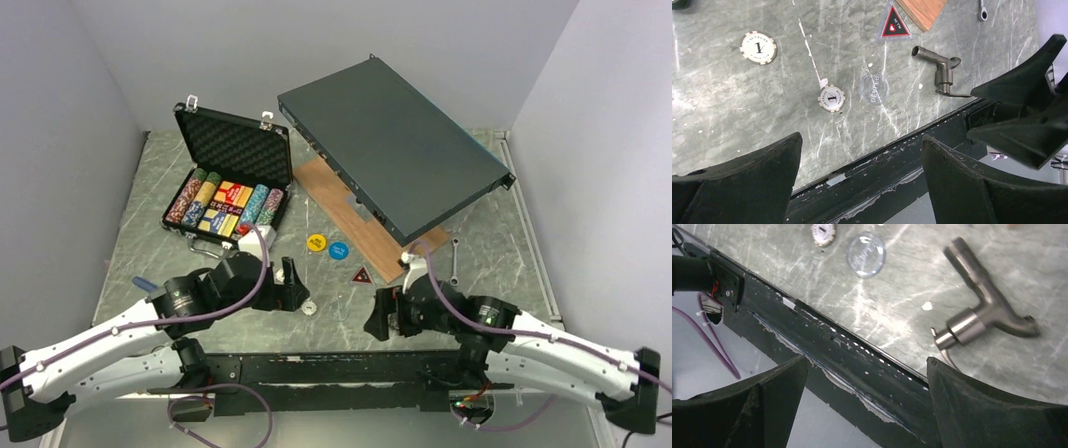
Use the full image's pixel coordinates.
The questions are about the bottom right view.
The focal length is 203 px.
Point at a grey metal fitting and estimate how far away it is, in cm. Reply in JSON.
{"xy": [985, 313], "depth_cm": 17.3}
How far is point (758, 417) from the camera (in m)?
0.087
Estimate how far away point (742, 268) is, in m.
0.367
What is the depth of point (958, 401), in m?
0.092
